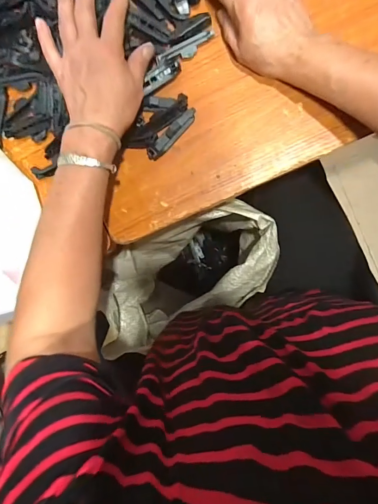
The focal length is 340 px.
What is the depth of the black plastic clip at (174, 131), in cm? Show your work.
Endpoints: (148, 157), (195, 111)
True size: about 8.0 cm
Size in pixels = sqrt((195 - 148)^2 + (157 - 111)^2) = 66 px
Distance = focal length * true size / size in pixels = 340 * 8.0 / 66 = 41.2 cm
